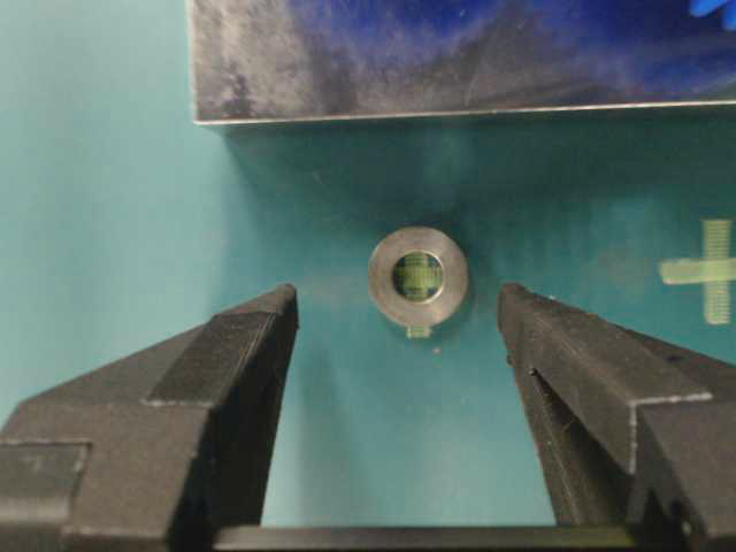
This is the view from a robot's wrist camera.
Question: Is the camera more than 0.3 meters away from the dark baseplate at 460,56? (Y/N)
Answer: N

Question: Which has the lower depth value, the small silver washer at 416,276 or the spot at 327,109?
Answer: the spot at 327,109

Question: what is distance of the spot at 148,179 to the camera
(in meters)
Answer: 0.178 meters

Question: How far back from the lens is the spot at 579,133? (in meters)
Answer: 0.175 meters

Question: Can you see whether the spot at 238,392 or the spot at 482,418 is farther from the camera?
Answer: the spot at 482,418

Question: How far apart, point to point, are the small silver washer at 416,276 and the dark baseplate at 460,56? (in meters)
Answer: 0.052 meters

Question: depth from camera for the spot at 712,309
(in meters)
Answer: 0.179 meters

